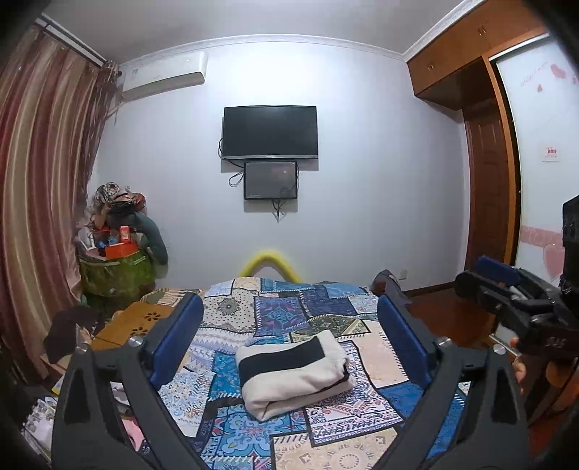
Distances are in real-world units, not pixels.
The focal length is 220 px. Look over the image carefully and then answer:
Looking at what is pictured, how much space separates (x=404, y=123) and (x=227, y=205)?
1790mm

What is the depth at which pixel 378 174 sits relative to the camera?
5.819 ft

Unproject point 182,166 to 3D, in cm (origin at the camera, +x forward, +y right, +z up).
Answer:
(160.4, -86.9, 55.3)

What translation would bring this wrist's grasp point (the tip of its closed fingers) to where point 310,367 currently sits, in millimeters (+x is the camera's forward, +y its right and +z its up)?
(243, 41, -224)

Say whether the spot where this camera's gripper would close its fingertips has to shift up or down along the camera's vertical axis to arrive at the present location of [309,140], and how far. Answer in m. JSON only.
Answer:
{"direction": "up", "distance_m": 0.756}

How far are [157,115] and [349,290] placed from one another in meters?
2.026

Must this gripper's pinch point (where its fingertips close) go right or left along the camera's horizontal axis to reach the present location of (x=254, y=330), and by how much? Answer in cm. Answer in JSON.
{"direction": "left", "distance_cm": 13.0}

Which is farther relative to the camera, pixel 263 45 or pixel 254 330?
pixel 263 45

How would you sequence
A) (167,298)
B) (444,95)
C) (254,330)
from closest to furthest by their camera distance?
(254,330), (167,298), (444,95)

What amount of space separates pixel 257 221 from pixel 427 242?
1.664 meters

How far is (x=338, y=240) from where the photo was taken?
1.820m

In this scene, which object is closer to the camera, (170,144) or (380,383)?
(380,383)

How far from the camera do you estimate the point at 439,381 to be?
0.206 ft

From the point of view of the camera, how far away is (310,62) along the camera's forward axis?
1.558 m

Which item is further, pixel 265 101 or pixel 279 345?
pixel 265 101

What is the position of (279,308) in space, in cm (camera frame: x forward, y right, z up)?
(86.6, -4.1, -30.3)

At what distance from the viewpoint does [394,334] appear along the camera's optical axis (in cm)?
12.0

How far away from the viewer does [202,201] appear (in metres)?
1.664

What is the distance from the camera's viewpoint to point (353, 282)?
6.210 feet

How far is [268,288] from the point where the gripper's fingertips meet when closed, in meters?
0.924

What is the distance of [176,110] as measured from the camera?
4.989ft

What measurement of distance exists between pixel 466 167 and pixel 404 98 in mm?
1036

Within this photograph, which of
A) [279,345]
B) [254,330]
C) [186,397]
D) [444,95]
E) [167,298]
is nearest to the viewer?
[186,397]

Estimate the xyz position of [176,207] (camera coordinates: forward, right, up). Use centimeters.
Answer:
(164.5, -93.0, 21.5)

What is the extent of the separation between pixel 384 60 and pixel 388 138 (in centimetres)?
93.8

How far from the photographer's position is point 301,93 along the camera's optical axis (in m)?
1.604

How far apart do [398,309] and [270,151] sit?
5.327 ft
